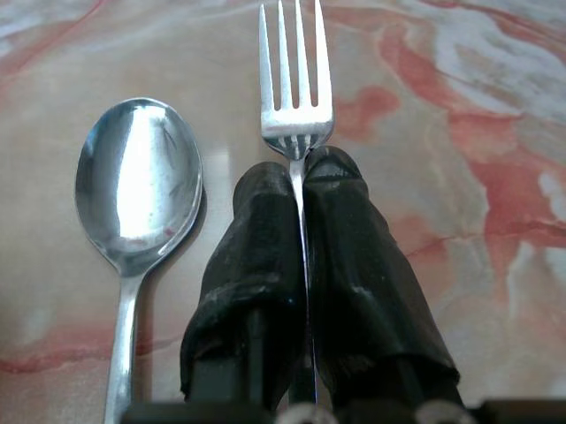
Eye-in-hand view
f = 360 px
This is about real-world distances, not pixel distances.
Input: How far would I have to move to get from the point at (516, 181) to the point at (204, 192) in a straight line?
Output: about 126 mm
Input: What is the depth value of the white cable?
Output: not in the image
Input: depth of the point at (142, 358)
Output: about 100 mm
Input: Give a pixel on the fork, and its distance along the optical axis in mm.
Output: (299, 125), 110 mm
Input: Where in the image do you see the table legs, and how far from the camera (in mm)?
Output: no table legs in this image
